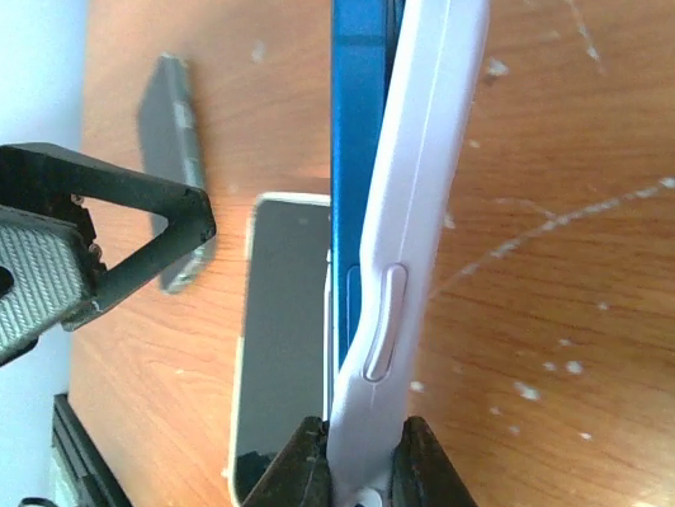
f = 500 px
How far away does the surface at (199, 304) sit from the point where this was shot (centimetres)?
Approximately 30.5 centimetres.
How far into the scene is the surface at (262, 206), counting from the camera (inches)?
Its depth is about 8.7 inches.
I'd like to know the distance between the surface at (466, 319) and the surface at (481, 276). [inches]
Close to 0.6 inches.
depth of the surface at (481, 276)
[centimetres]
Looks like 14.4 centimetres.
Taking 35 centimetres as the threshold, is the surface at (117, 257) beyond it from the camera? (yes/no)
Yes
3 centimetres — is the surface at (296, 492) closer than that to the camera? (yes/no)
No
